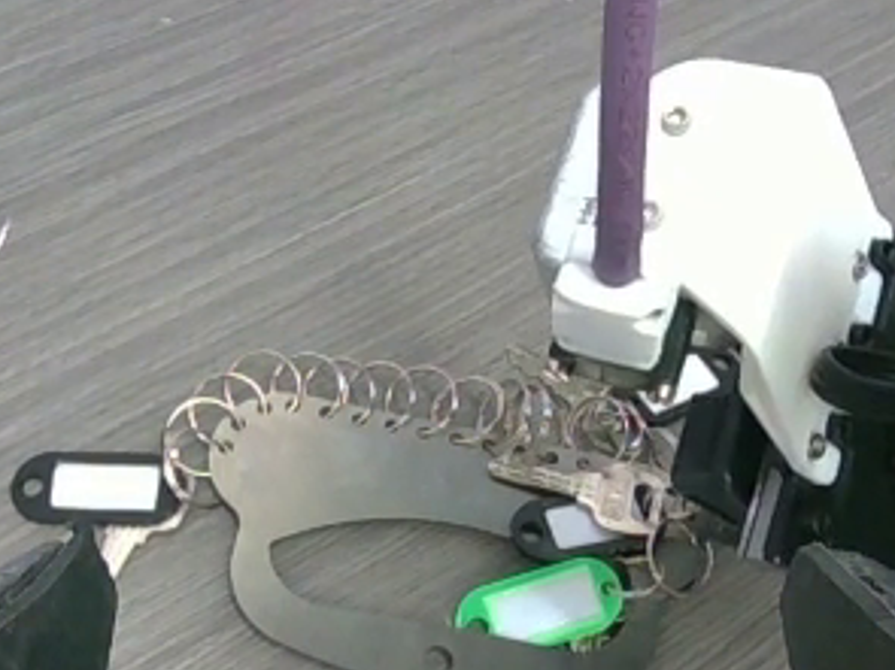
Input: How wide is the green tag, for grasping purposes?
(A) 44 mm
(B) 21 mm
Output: (B)
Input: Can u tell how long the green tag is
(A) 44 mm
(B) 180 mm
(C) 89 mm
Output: (A)
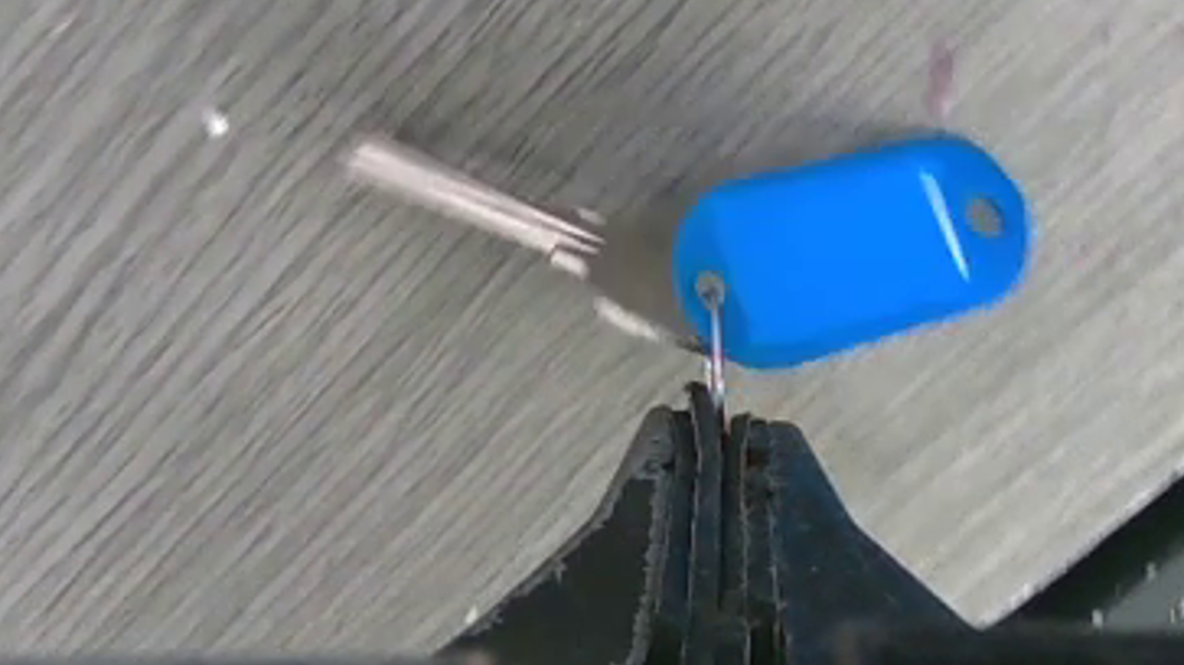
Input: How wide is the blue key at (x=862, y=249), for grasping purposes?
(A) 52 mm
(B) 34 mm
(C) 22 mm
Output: (C)
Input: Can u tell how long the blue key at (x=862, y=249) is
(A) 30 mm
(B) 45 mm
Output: (B)
